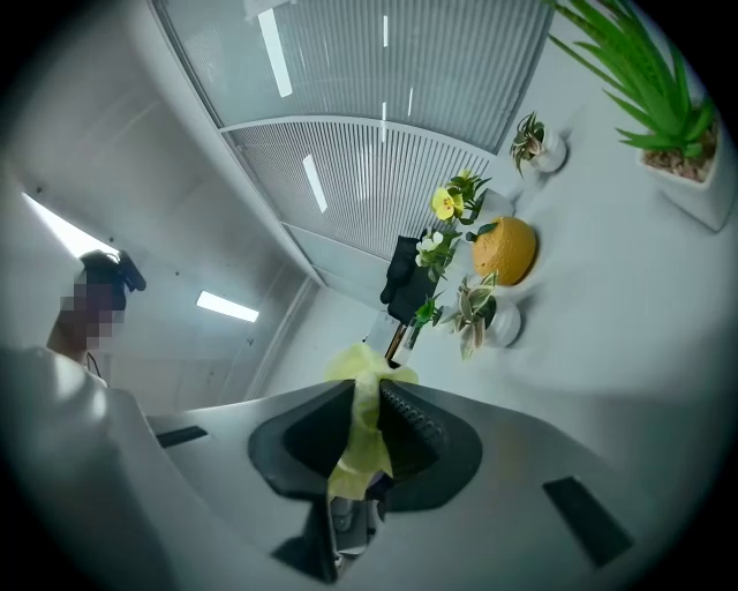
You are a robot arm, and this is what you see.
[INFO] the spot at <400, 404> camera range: 7.9cm
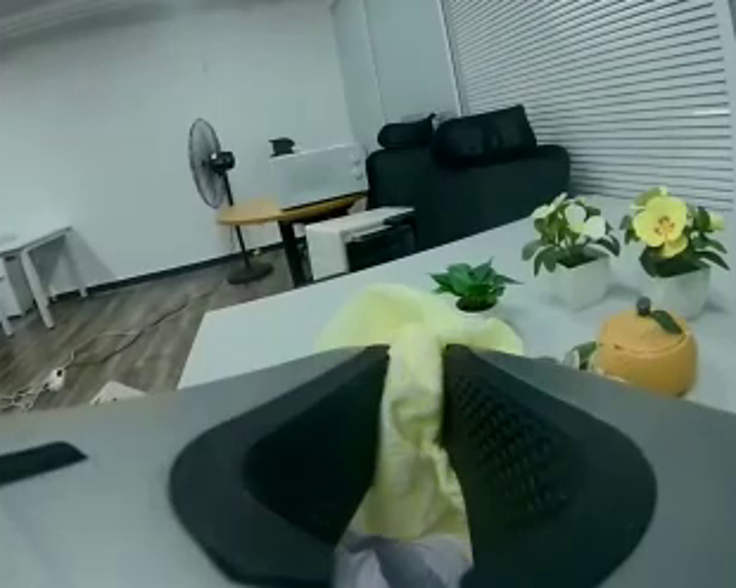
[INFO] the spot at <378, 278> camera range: 71.6cm
